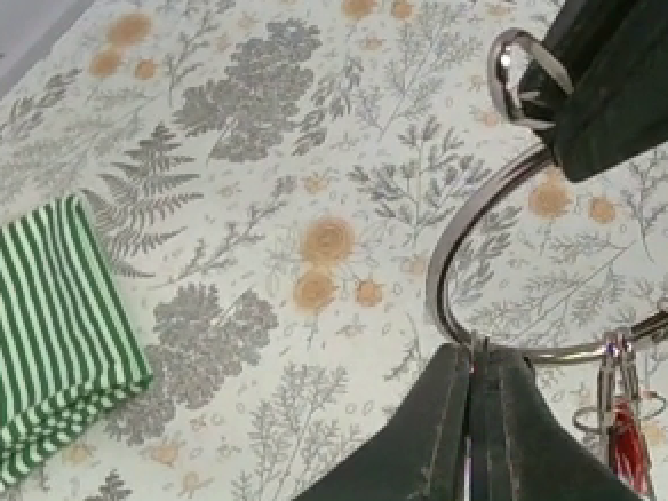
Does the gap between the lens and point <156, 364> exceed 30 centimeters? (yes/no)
Yes
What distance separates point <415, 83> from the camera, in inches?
I'd say 28.0 inches.
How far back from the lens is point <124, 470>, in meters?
It's about 0.589 meters away.
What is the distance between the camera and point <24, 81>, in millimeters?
The camera is 809 millimeters from point <24, 81>.
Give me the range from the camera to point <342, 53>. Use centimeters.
Maybe 74.7 centimeters.
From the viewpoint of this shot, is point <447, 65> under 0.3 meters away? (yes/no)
No
